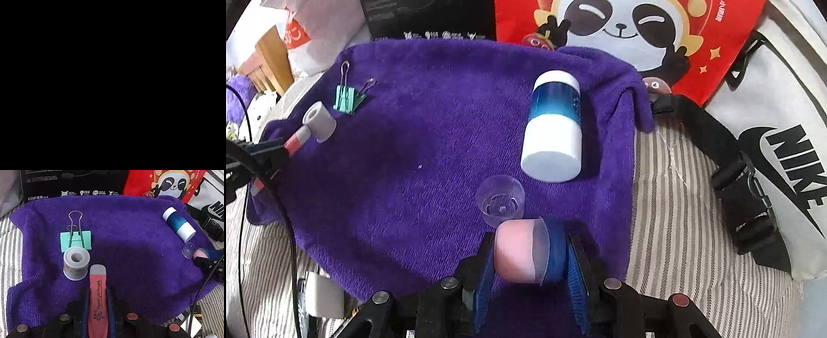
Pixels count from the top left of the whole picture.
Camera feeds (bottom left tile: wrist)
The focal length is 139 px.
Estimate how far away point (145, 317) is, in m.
0.149
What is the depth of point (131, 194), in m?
0.273
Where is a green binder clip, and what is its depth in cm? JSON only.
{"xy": [76, 238], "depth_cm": 18.0}
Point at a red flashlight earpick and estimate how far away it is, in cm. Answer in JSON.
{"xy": [98, 308], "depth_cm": 10.9}
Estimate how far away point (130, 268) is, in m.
0.186
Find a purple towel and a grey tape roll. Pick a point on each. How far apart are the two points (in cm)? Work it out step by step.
Purple towel: pixel (133, 256), depth ≈ 20.0 cm
Grey tape roll: pixel (76, 263), depth ≈ 14.4 cm
Gap across the image ≈ 7.6 cm
Depth gap = 20.0 - 14.4 = 5.6 cm
Total distance = sqrt(gap across the image^2 + depth gap^2) = sqrt(7.6^2 + 5.6^2) = 9.4 cm
